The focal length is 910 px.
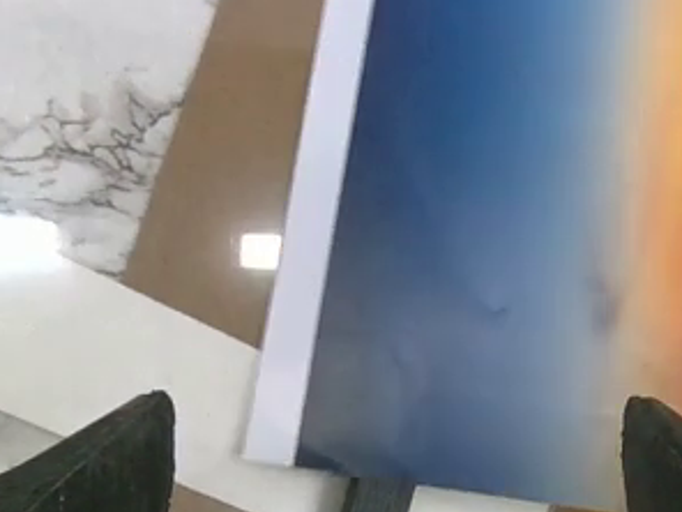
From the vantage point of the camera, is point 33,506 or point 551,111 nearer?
point 33,506

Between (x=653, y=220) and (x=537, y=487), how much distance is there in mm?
105

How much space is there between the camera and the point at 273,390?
30.7 cm

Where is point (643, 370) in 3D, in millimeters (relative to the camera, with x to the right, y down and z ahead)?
(109, 41, 315)

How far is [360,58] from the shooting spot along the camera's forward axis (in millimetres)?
325

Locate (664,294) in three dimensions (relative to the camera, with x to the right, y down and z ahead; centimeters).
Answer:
(11.8, 1.4, 31.8)

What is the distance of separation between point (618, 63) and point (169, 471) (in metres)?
0.24

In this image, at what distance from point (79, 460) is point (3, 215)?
19.2cm

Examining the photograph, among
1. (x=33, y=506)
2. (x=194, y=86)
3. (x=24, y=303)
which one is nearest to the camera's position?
(x=33, y=506)

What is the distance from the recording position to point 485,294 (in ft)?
1.03

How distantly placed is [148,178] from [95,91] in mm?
32

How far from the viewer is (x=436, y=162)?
32.1 centimetres

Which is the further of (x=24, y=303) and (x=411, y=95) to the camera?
(x=411, y=95)

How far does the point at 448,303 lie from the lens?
0.32 meters

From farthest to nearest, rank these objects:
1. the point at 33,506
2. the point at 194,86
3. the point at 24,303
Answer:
1. the point at 194,86
2. the point at 24,303
3. the point at 33,506

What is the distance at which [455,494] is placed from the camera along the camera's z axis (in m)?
0.33

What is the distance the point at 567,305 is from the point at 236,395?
0.12m

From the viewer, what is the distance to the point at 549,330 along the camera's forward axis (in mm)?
315

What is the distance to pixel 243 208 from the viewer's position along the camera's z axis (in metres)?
0.31

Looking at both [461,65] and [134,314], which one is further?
[461,65]

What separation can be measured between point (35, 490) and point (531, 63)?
0.859ft

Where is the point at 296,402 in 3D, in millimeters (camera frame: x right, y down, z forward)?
(-15, 50, 308)

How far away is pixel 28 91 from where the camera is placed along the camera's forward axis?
296 millimetres
